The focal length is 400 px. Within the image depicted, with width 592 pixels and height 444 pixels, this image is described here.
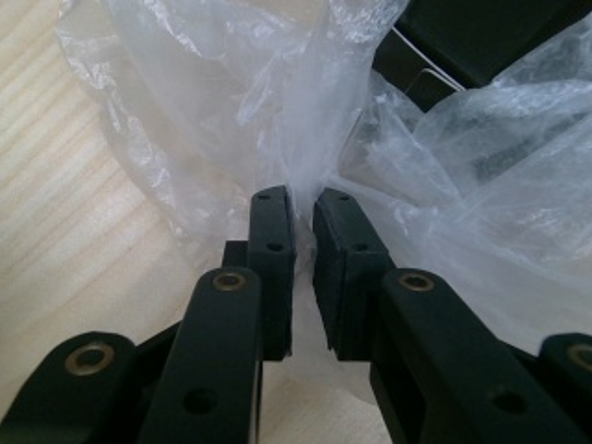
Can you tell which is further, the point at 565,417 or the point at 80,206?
the point at 80,206

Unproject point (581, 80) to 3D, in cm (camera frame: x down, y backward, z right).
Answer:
(-4.4, -12.9, 8.8)

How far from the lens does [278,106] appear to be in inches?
4.90

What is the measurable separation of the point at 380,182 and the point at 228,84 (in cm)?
5.5

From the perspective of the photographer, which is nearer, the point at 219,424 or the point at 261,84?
the point at 219,424

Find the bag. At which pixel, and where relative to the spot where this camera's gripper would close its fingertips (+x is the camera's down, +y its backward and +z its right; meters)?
(250, 91), offset (-0.042, -0.012, -0.017)

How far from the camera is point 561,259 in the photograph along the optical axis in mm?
121

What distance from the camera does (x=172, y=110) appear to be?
12.1 centimetres

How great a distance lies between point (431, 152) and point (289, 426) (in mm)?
91

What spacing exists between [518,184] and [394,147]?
0.124 feet

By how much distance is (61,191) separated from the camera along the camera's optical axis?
125 mm

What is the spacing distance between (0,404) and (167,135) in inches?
3.68

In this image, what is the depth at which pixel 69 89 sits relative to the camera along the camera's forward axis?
0.131m

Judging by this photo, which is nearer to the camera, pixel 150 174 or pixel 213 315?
pixel 213 315

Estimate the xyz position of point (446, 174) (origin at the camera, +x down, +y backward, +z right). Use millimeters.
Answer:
(-14, -119, 44)

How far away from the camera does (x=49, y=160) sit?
0.126 m

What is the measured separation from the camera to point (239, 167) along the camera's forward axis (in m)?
0.119

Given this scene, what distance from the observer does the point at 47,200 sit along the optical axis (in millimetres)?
124
